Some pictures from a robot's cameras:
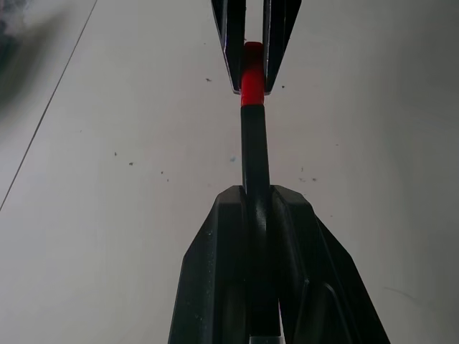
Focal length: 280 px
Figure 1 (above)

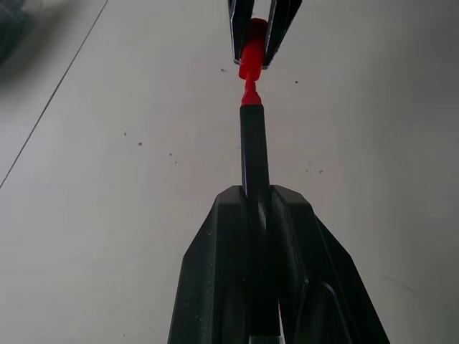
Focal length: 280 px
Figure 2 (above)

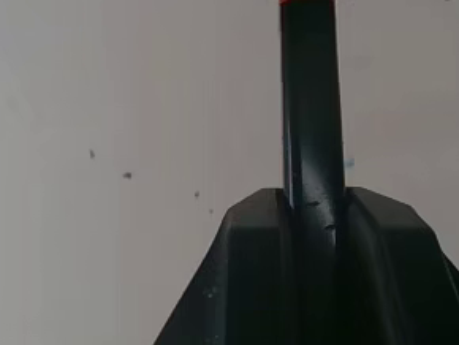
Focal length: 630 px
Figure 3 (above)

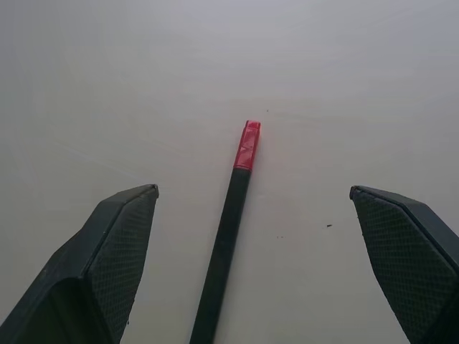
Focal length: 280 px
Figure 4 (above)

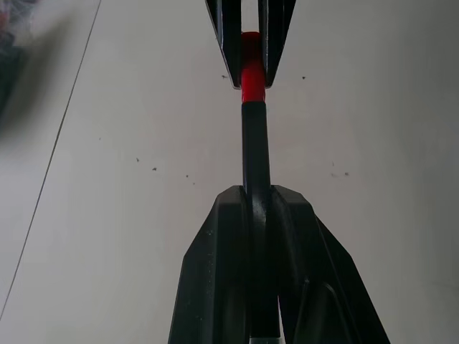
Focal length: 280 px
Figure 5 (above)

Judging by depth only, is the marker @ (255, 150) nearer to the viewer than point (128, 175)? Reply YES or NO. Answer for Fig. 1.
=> YES
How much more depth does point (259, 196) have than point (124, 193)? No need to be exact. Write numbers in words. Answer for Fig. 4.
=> seven centimetres
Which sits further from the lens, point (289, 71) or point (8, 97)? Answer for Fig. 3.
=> point (8, 97)
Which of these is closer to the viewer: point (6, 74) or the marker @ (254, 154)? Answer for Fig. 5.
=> the marker @ (254, 154)
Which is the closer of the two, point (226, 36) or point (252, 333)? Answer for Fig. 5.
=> point (252, 333)
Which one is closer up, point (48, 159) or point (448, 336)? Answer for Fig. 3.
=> point (448, 336)
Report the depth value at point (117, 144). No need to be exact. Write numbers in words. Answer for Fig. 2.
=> twenty-one centimetres
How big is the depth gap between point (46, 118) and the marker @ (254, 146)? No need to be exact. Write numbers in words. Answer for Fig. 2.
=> sixteen centimetres
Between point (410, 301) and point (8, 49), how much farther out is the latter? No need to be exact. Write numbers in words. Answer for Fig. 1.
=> twenty-four centimetres
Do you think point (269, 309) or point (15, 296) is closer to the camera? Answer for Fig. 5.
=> point (269, 309)
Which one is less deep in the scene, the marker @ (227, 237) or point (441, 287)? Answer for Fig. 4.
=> point (441, 287)
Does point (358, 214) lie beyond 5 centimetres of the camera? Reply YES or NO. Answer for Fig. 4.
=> YES
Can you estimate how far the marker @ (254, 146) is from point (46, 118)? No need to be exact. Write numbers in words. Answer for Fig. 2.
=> twenty-four centimetres
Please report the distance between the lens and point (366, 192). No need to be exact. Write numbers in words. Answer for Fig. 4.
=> nine centimetres
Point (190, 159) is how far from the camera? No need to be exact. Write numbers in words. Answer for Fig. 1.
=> nineteen centimetres
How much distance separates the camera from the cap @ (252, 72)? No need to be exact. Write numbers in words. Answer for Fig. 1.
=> eleven centimetres
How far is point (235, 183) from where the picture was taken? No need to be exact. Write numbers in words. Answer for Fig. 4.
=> fifteen centimetres
